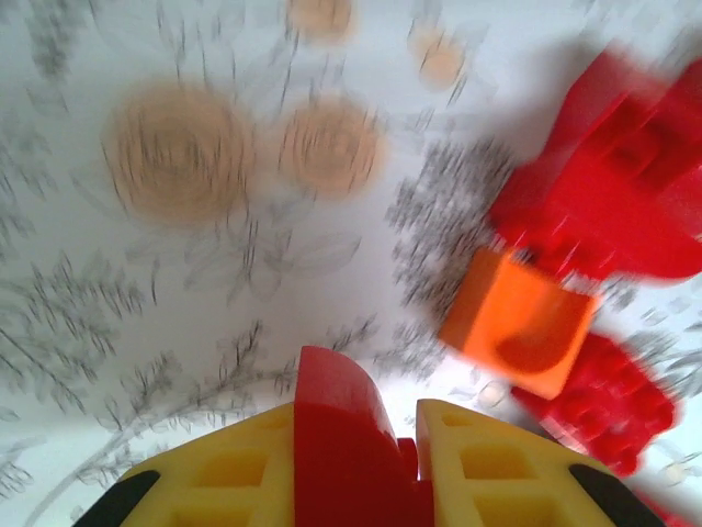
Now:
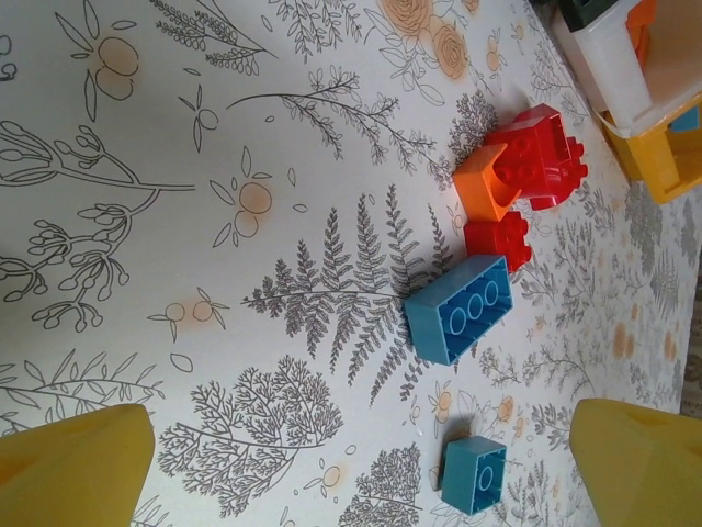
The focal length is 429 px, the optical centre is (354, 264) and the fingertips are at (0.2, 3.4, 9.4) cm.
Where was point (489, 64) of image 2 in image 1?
[435, 79]
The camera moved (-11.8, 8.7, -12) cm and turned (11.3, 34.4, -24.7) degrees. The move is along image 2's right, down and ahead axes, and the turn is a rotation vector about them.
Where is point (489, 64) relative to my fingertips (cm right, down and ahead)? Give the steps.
Same point in image 1: (435, 79)
Lens distortion: small
Without the rotation = (435, 79) rotated by (-11.3, -34.4, 24.7) degrees = (230, 162)
Shift in x = 230 − 489 = -259 px
Pixels from centre = 230 − 354 = -124 px
Depth = (focal length × move right − pixels from centre × move ahead) / shift = (429 × (-11.8) − (-124) × (-12)) / (-259) = (-5062.2 − 1488) / (-259) = -6550.2 / (-259) = 25.3 cm
Right of the camera = (x − centre x) × depth / focal length = (489 − 354) × 25.3 / 429 = 8.0 cm
Down from the camera = (y − centre y) × depth / focal length = (64 − 264) × 25.3 / 429 = -11.8 cm
Offset = (right, down, depth) − fingertips = (8.0, -11.8, 25.3) − (0.2, 3.4, 9.4) = (7.8, -15.2, 15.9) cm
Is that point where the fingertips would close? no
